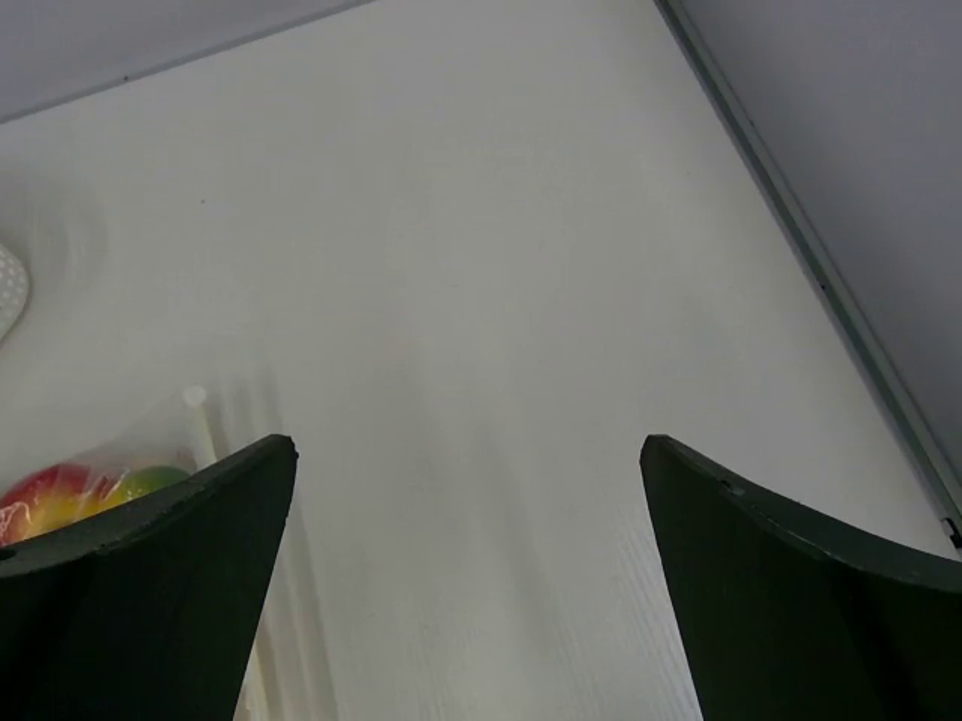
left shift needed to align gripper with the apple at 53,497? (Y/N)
Y
